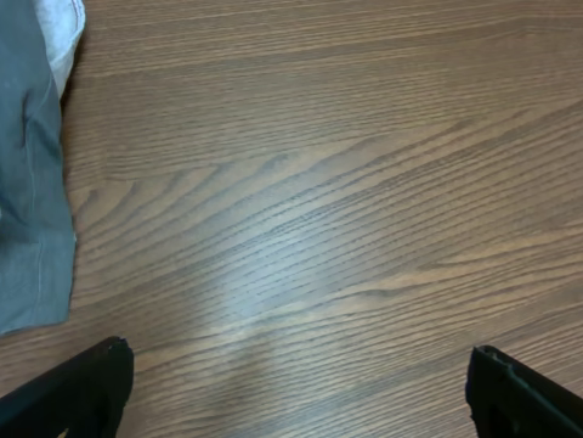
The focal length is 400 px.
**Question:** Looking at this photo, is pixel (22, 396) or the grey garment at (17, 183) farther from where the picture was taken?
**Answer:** The grey garment at (17, 183)

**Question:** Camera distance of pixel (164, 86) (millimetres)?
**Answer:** 321 millimetres

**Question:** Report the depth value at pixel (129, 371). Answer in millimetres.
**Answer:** 97 millimetres

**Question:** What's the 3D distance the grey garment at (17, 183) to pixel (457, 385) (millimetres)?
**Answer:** 338 millimetres

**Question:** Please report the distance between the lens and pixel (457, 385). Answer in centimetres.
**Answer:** 31.2 centimetres

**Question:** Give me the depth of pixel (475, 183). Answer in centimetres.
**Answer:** 35.7 centimetres

